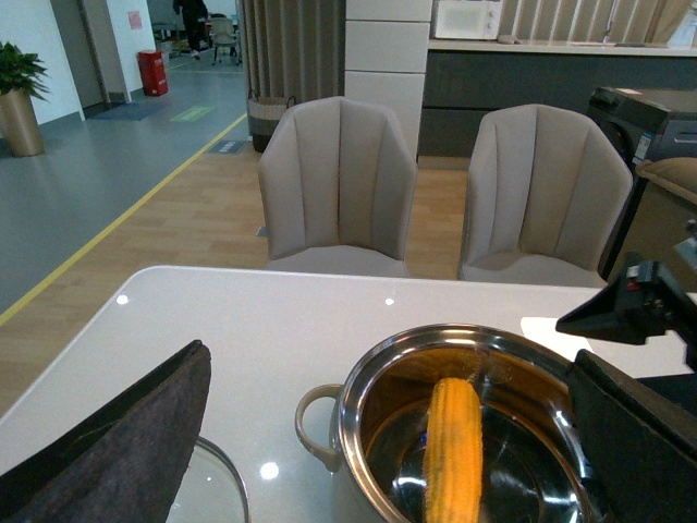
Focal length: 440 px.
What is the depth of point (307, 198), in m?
1.44
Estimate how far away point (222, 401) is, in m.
0.54
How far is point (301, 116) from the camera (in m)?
1.35
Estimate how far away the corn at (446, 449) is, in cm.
34.6
